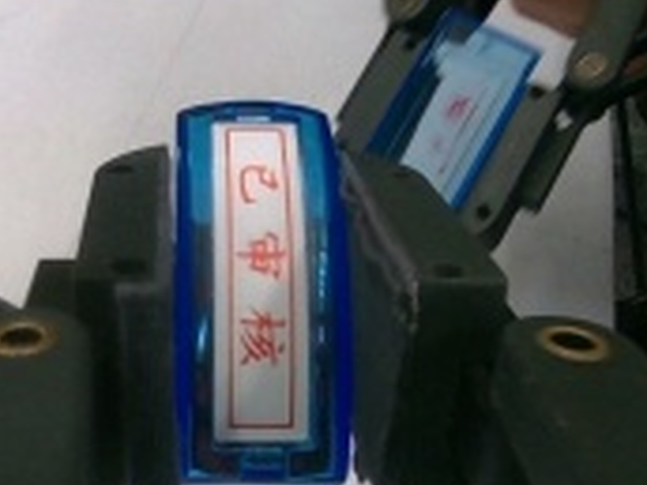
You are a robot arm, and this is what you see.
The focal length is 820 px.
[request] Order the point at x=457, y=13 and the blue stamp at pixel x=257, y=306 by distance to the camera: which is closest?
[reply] the blue stamp at pixel x=257, y=306
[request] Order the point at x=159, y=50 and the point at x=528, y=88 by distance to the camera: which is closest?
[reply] the point at x=528, y=88
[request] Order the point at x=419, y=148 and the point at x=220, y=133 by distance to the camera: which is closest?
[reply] the point at x=220, y=133
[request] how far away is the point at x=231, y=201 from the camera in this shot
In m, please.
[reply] about 0.106 m
